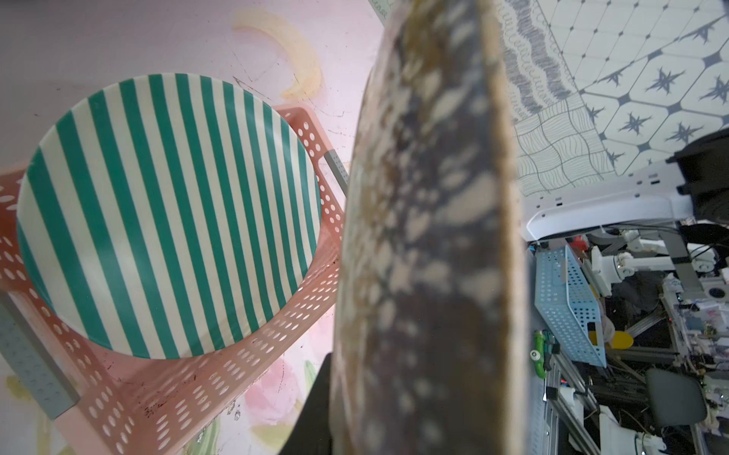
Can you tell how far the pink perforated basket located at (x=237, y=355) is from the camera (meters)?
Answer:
about 0.254 meters
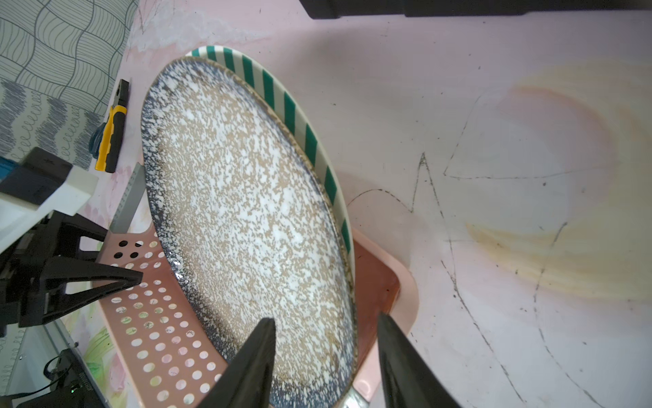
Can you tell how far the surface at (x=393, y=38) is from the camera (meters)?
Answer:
about 0.229 meters
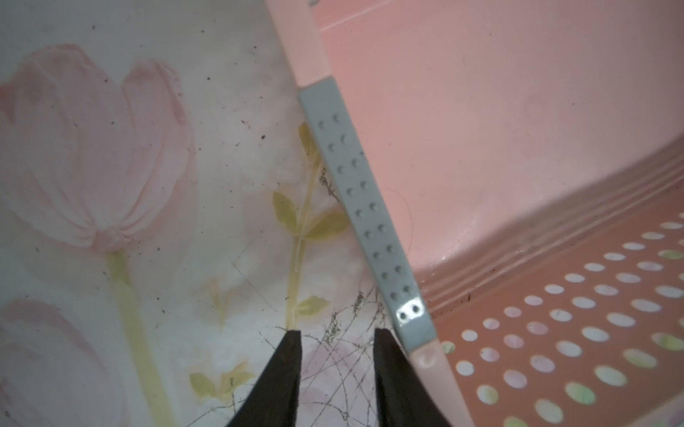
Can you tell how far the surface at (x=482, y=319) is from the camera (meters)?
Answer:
about 0.142 meters
